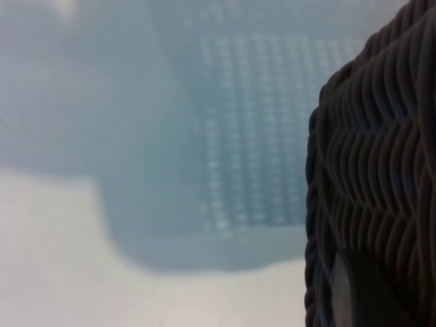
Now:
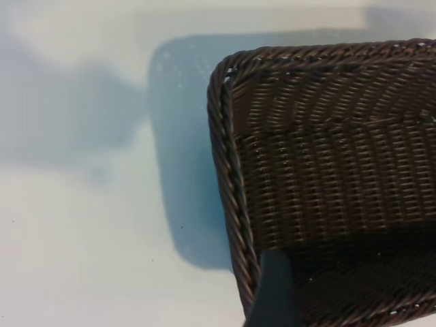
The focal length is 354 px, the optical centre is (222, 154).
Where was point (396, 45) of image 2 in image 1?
out of view
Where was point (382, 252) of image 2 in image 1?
out of view
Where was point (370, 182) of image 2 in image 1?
out of view
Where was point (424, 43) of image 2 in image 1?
out of view
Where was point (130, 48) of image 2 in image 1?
out of view
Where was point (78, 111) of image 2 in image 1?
out of view
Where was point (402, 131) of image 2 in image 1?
out of view
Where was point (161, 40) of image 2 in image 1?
out of view
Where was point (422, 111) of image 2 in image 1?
out of view
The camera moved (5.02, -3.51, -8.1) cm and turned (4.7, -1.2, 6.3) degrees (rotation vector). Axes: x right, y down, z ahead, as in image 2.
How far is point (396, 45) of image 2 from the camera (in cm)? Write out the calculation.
Same point in image 1: out of view, so can't triangulate
Depth ≈ 27.2 cm
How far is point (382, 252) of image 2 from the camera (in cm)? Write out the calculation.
Same point in image 1: out of view, so can't triangulate
Depth ≈ 32.5 cm
